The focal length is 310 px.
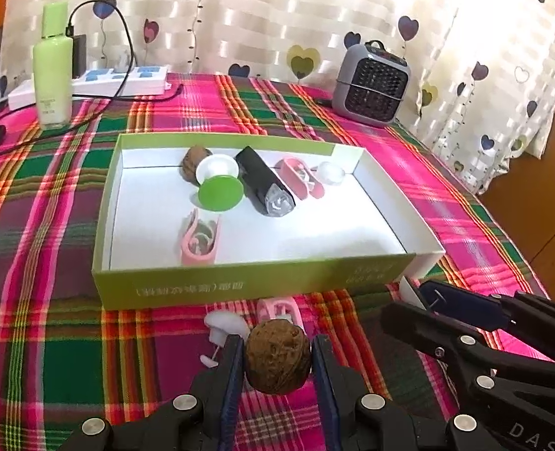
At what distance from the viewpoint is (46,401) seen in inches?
4.03

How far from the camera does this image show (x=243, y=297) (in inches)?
6.98

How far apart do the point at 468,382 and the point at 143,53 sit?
0.617m

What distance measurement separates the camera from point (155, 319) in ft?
0.511

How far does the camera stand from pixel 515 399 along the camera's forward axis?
0.207 feet

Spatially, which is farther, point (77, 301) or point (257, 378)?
point (77, 301)

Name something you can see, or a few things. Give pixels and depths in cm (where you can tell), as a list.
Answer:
- black flashlight [268, 182]: 23.3 cm
- clear round lid [331, 171]
- brown walnut [277, 358]: 10.2 cm
- green bottle [53, 66]: 23.2 cm
- power strip [119, 79]: 35.3 cm
- green-and-white box [257, 279]: 16.8 cm

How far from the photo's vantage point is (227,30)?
0.478 meters

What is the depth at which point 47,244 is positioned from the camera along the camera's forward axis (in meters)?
0.170

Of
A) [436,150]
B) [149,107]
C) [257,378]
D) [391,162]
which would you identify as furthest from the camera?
[436,150]

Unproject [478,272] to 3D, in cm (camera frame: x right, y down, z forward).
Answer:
(21.3, 4.3, 27.1)

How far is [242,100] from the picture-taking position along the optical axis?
42.8cm

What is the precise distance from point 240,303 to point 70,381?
111mm

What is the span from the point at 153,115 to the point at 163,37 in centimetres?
24.8

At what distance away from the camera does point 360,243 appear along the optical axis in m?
0.248

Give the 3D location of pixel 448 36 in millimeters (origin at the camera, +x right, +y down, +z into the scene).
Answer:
(375, -441, 512)

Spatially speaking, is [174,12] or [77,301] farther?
[174,12]

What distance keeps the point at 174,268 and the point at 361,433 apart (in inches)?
4.45
